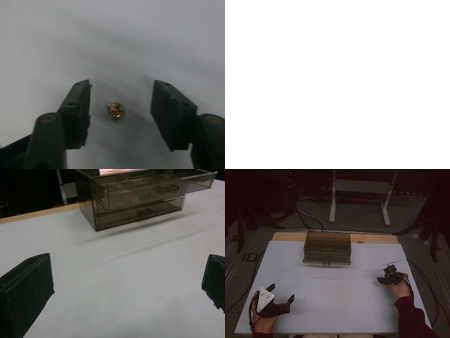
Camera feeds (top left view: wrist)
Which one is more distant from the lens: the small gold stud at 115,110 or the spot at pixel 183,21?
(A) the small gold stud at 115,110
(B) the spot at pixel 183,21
(B)
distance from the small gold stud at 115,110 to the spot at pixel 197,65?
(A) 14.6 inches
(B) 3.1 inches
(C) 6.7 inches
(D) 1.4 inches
(B)
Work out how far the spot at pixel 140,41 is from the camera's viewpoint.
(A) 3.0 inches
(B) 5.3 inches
(B)
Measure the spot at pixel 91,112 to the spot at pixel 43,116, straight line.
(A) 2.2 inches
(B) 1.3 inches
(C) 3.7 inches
(A)
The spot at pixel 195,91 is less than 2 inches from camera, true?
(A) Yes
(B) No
(B)
